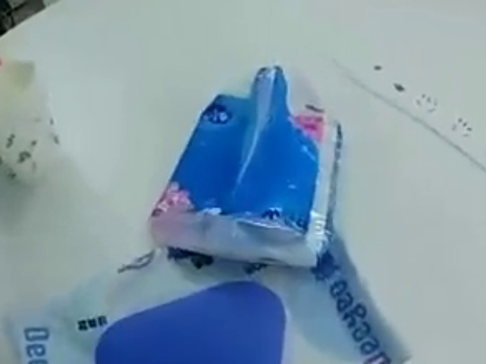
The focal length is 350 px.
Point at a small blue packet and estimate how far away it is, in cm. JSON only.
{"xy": [247, 196], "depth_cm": 19.2}
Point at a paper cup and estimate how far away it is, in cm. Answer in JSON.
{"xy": [2, 113], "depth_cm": 17.3}
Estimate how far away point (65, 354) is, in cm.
17.2
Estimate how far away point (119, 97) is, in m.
0.287
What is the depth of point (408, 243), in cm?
22.6
